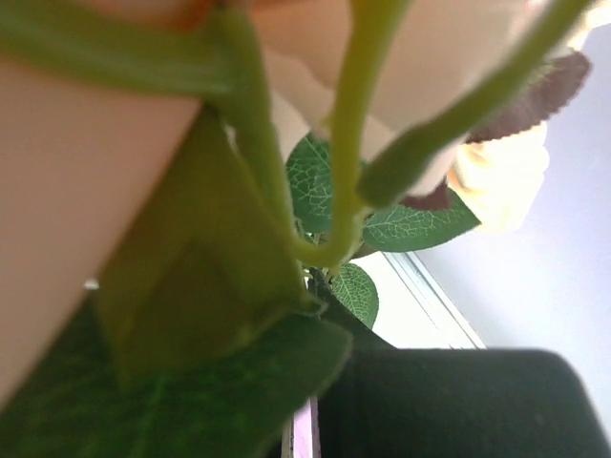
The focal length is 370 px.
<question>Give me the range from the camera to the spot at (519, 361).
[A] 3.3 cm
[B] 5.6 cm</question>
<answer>A</answer>
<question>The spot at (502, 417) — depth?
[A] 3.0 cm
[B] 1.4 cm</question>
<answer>A</answer>
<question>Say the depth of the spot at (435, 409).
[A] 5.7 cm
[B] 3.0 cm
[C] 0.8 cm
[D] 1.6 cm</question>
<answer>B</answer>
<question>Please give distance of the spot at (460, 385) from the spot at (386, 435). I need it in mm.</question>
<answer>8 mm</answer>
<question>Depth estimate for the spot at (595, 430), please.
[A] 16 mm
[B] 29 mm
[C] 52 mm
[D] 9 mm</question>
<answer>B</answer>
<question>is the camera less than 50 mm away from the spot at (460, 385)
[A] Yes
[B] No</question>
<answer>A</answer>
